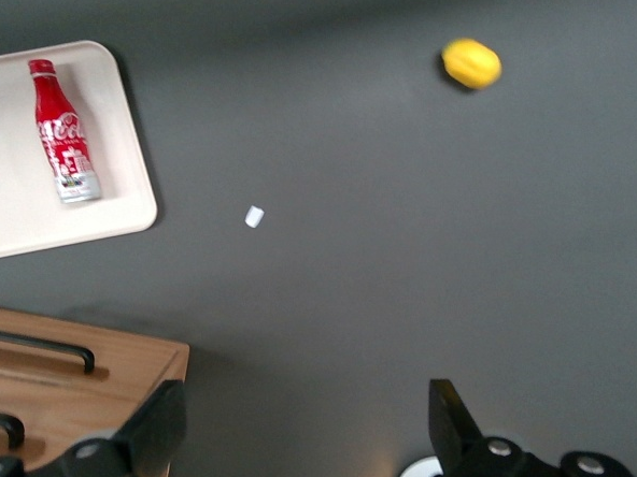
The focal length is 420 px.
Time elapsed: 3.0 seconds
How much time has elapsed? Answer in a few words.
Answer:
3.0 seconds
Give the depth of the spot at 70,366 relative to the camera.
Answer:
52.5 cm, roughly.
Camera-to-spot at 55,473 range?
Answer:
That's 9.5 cm.
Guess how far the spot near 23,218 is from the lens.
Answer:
It's roughly 62.6 cm from the lens.
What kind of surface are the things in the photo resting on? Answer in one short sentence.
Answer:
They are on a plain, dark grey surface.
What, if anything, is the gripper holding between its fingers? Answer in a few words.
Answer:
Nothing
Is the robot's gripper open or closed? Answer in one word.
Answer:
Open
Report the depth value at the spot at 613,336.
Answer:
The camera is 69.1 cm from the spot at 613,336.
